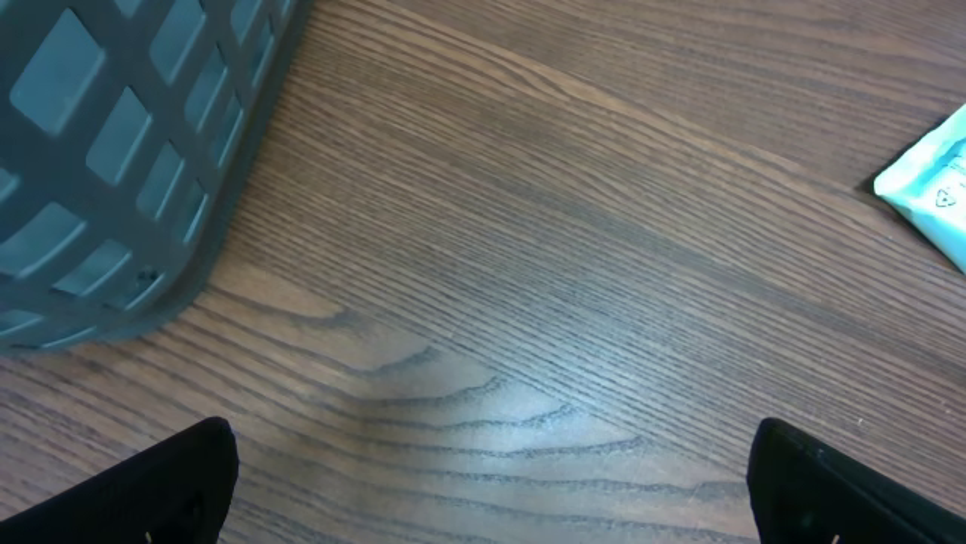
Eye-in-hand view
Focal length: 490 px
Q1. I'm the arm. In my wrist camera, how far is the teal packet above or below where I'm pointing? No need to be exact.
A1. 4 millimeters up

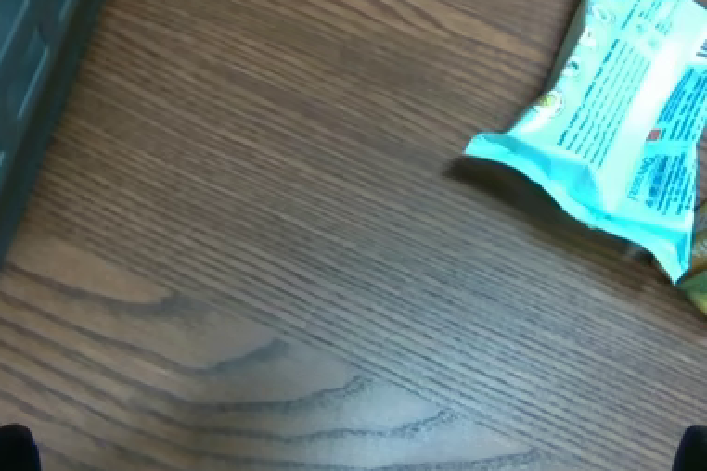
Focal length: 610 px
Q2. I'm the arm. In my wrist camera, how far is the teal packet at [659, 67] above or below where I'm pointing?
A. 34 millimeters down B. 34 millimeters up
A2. B. 34 millimeters up

